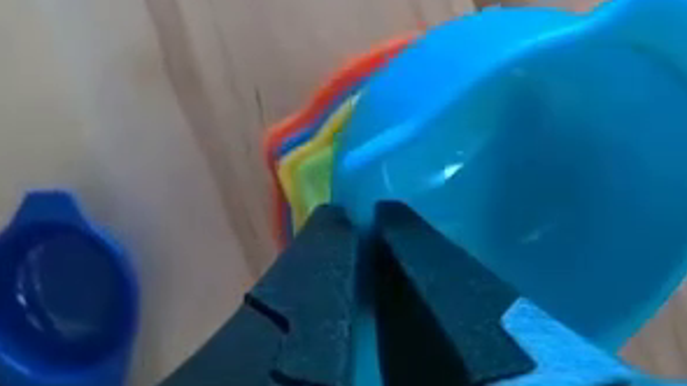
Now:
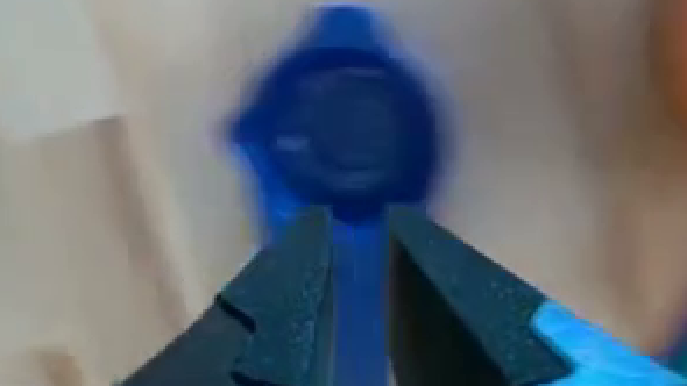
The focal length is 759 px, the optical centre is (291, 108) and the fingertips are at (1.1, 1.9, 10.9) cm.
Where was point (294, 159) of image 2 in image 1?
[21, 317]
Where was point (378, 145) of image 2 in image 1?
[87, 304]
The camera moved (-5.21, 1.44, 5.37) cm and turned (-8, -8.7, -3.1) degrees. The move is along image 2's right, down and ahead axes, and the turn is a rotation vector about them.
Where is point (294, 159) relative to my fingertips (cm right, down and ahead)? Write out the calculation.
In image 1: (21, 317)
Lens distortion: small
Corrected for the turn = (21, 317) rotated by (8, 8.7, 3.1) degrees = (143, 190)
Shift in x = 143 - 294 = -151 px
Pixels from centre = 143 - 291 = -148 px
Depth = (focal length · move right - pixels from centre · move ahead) / shift = (759 · (-5.21) - (-148) · 5.37) / (-151) = (-3954.39 - (-794.76)) / (-151) = -3159.63 / (-151) = 20.9 cm
Right of the camera = (x - centre x) · depth / focal length = (294 - 291) · 20.9 / 759 = 0.1 cm
Down from the camera = (y - centre y) · depth / focal length = (159 - 108) · 20.9 / 759 = 1.4 cm
From the fingertips = (right, down, depth) - fingertips = (0.1, 1.4, 20.9) - (1.1, 1.9, 10.9) = (-1.0, -0.5, 10.0) cm
Would closing now pinch that exact spot? no
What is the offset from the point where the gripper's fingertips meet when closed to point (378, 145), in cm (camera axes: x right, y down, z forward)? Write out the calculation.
In image 1: (87, 304)
Lens distortion: small
Corrected for the turn = (87, 304) rotated by (8, 8.7, 3.1) degrees = (203, 183)
Shift in x = 203 - 378 = -175 px
Pixels from centre = 203 - 291 = -88 px
Depth = (focal length · move right - pixels from centre · move ahead) / shift = (759 · (-5.21) - (-88) · 5.37) / (-175) = (-3954.39 - (-472.56)) / (-175) = -3481.83 / (-175) = 19.9 cm
Right of the camera = (x - centre x) · depth / focal length = (378 - 291) · 19.9 / 759 = 2.3 cm
Down from the camera = (y - centre y) · depth / focal length = (145 - 108) · 19.9 / 759 = 1.0 cm
From the fingertips = (right, down, depth) - fingertips = (2.3, 1.0, 19.9) - (1.1, 1.9, 10.9) = (1.2, -0.9, 9.0) cm
Would closing now pinch that exact spot? no
